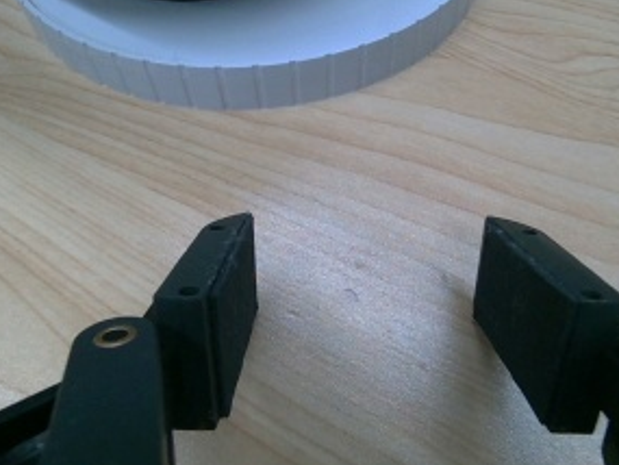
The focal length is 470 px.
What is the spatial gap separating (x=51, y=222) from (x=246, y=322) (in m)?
0.065

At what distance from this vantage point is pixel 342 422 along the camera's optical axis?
96 mm

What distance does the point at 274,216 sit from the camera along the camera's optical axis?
0.121 metres

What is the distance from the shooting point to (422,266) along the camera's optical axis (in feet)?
0.370

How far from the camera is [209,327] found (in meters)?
0.068

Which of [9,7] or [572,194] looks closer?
[572,194]

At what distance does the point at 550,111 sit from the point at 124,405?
0.135 meters

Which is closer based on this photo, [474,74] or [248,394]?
[248,394]

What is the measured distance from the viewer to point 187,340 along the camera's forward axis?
0.068m

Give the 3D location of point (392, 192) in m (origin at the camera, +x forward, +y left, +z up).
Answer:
(0.123, -0.022, 0.011)

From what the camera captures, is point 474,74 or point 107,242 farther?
point 474,74

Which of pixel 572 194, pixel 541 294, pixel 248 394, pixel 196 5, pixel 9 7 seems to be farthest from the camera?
pixel 9 7

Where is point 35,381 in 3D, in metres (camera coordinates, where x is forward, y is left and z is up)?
(0.102, 0.058, -0.032)

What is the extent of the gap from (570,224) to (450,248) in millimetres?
32

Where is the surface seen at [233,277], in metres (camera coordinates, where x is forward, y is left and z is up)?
(0.079, 0.012, -0.007)

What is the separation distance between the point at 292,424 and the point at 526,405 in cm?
4.9

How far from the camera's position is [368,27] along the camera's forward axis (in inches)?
5.31

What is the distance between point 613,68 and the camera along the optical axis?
14.5 centimetres

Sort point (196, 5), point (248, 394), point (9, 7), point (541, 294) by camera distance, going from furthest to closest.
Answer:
1. point (9, 7)
2. point (196, 5)
3. point (248, 394)
4. point (541, 294)

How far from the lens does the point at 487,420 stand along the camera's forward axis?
95mm

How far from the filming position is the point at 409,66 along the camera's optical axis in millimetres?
146
